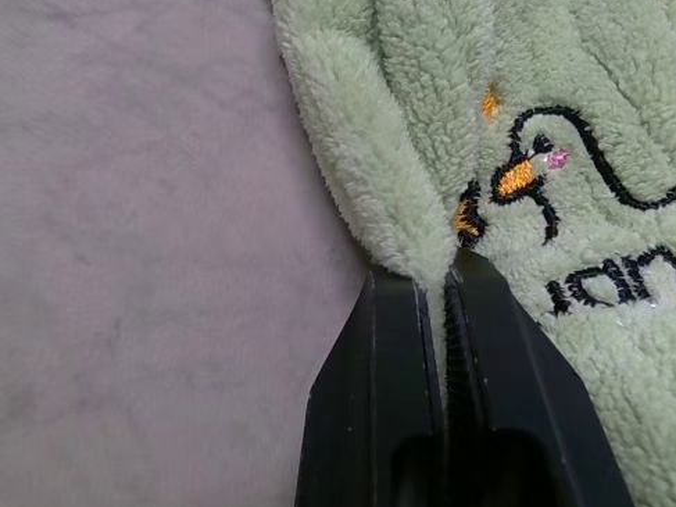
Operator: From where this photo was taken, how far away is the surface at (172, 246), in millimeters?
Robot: 92 mm
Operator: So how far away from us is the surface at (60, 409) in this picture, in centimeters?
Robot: 8.2 cm
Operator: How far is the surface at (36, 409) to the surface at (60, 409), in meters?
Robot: 0.003 m
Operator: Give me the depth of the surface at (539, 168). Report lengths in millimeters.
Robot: 98 mm
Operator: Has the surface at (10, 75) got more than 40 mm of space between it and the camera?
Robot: yep
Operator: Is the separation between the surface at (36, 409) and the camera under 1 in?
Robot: nope
